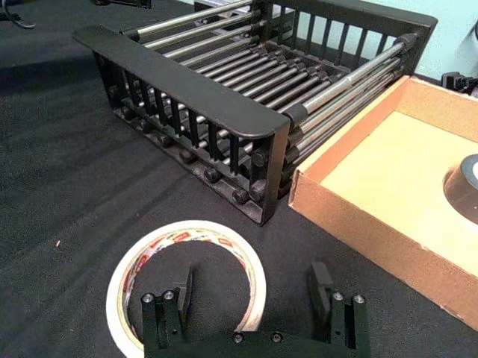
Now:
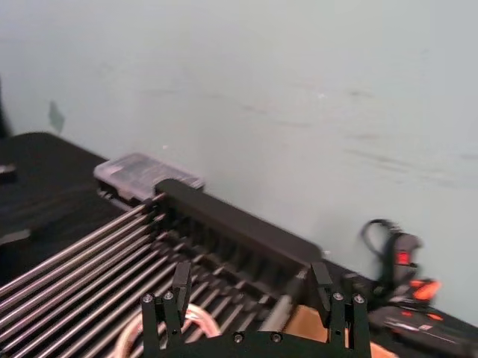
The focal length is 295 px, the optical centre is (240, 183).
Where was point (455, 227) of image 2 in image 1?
out of view
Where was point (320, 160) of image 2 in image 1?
out of view
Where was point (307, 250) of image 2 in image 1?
[420, 18]
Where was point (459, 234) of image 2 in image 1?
out of view
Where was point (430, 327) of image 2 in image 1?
out of view
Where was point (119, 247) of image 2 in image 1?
[230, 36]
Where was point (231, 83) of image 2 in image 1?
out of view
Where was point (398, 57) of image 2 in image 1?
out of view
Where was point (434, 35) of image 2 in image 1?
out of view
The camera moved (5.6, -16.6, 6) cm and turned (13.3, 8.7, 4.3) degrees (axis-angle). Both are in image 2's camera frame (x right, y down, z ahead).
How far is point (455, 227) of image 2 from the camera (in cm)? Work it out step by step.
In image 1: out of view, so can't triangulate
Estimated depth ≈ 28.5 cm
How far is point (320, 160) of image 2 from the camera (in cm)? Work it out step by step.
In image 1: out of view, so can't triangulate
Estimated depth ≈ 33.7 cm
